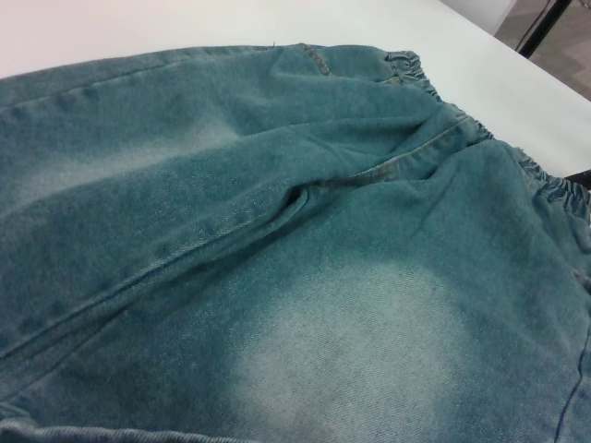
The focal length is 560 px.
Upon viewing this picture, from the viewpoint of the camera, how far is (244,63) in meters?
0.429

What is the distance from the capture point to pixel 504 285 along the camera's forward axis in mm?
358

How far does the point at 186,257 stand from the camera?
0.251 meters

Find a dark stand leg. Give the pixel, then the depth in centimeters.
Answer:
(545, 28), 152.1 centimeters

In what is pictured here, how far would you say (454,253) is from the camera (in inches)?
14.25

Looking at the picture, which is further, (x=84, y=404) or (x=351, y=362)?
(x=351, y=362)

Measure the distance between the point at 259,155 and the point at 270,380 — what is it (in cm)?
13.1

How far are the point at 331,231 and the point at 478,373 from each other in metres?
0.108

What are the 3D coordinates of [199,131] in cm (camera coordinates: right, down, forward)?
(-5.7, -5.9, 35.3)

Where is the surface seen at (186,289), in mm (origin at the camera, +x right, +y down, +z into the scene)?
(-47, 29, 255)

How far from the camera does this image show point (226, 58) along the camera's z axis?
0.421 m

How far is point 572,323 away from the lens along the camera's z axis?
0.351m

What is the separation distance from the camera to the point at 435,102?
1.486 feet

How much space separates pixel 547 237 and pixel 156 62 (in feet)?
0.960

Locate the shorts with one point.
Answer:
[278,250]

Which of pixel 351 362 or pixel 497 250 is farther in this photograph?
pixel 497 250

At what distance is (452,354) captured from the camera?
29.8cm

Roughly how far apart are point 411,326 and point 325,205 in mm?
84

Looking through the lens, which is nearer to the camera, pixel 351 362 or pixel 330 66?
pixel 351 362
